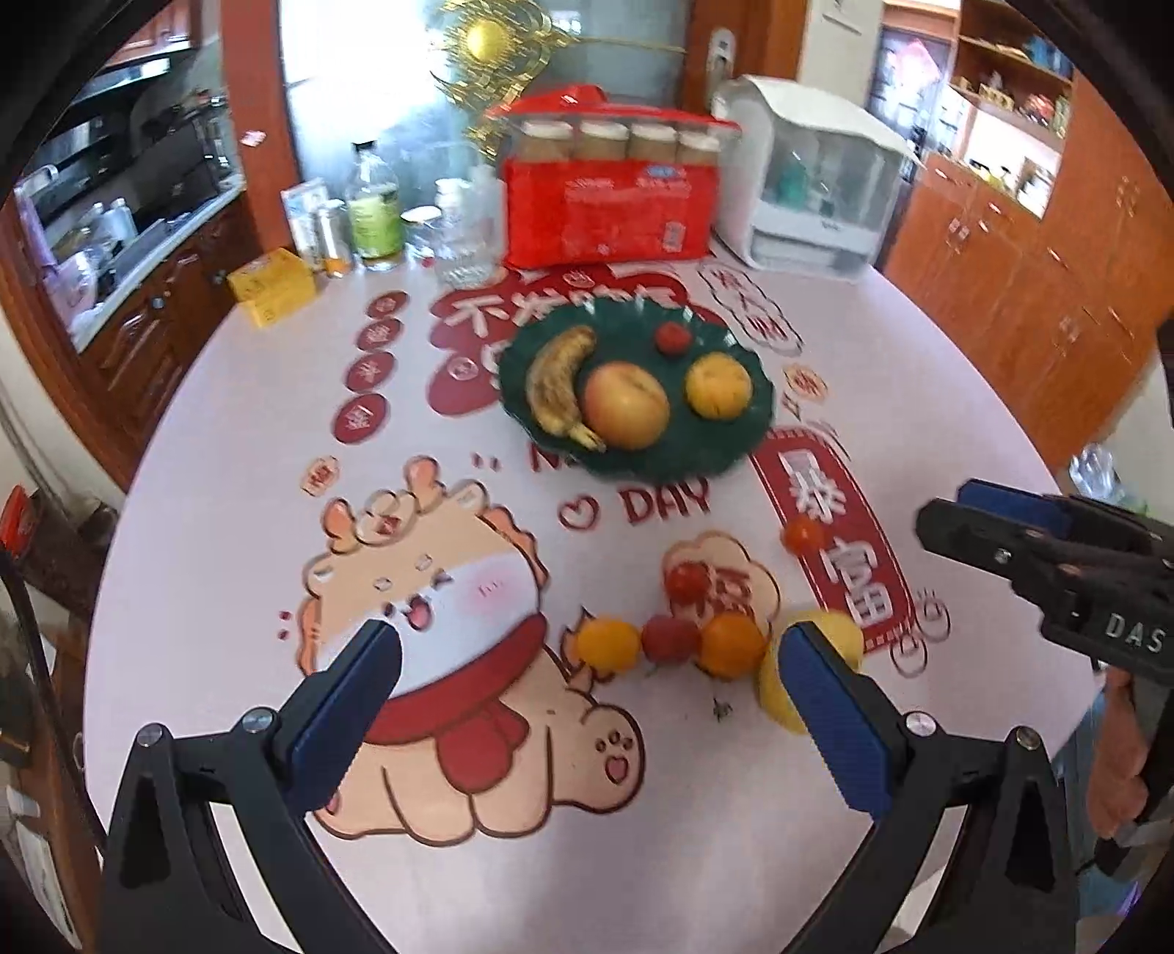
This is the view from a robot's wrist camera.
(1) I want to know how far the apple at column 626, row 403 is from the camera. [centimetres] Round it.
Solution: 30 cm
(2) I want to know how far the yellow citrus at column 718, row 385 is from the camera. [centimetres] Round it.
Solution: 33 cm
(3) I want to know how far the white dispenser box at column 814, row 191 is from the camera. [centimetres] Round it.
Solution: 46 cm
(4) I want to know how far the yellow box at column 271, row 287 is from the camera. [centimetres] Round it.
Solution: 44 cm
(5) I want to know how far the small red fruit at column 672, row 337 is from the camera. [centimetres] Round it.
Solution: 40 cm
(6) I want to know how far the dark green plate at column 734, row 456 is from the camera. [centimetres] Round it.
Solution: 32 cm
